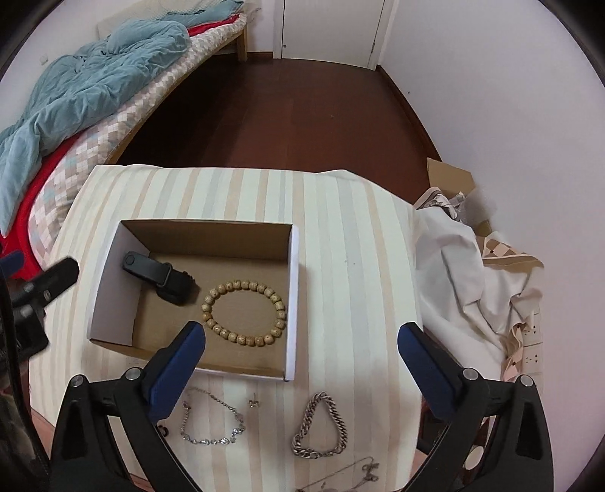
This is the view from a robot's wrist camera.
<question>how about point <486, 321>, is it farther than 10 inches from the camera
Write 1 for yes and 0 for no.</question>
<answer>1</answer>
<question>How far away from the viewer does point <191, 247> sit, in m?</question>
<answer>0.226 meters</answer>
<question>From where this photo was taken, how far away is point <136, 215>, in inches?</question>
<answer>10.3 inches</answer>
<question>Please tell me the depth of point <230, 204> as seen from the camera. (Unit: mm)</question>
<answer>278 millimeters</answer>
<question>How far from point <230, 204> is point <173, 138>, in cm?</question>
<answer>104.9 centimeters</answer>
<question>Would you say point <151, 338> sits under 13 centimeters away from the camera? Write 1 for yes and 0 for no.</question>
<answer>0</answer>
